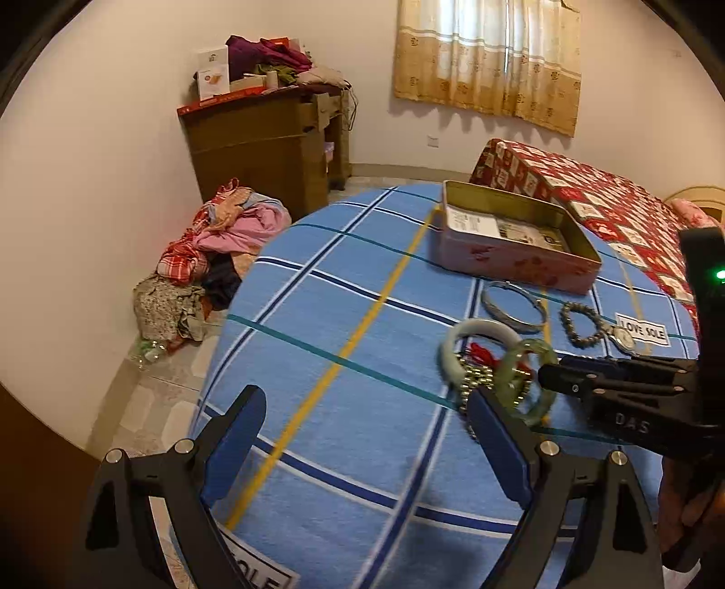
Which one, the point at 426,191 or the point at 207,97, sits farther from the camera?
the point at 207,97

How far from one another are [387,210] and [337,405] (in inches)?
11.16

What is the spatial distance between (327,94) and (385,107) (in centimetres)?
98.1

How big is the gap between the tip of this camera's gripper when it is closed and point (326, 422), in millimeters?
52

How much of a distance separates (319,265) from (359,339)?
0.10 metres

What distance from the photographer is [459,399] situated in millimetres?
179

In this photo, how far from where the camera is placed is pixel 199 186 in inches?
43.79

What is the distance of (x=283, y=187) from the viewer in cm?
111.9

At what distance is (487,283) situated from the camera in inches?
10.48

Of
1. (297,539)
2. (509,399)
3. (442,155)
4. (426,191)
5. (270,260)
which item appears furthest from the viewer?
(442,155)

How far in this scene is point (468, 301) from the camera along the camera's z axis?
0.25 meters

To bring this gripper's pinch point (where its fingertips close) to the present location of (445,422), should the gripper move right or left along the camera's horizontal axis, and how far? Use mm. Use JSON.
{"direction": "right", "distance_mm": 52}

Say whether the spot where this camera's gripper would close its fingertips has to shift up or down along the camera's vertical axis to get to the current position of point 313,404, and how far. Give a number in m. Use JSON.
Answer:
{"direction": "down", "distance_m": 0.025}

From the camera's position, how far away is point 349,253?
0.29 meters

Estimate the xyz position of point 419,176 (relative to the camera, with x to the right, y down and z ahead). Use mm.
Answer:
(450, -1129, 2103)

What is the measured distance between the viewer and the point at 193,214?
44.13 inches

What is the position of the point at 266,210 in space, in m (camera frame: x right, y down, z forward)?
(-0.414, -0.425, 1.063)

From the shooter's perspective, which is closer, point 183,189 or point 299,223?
point 299,223

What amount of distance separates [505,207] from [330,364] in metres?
0.35

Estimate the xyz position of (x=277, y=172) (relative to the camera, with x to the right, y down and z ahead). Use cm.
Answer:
(-38.0, -60.9, 106.3)

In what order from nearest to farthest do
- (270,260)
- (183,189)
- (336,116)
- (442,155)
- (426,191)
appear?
(270,260) → (426,191) → (183,189) → (336,116) → (442,155)

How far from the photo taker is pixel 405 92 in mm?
1566

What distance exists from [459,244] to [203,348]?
3.319 feet

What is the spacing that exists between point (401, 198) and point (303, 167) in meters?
0.85

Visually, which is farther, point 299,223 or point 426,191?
point 426,191

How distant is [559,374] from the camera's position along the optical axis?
0.487ft

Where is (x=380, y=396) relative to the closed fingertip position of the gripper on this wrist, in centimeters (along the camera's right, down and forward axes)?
(1.0, 2.1, 4.8)
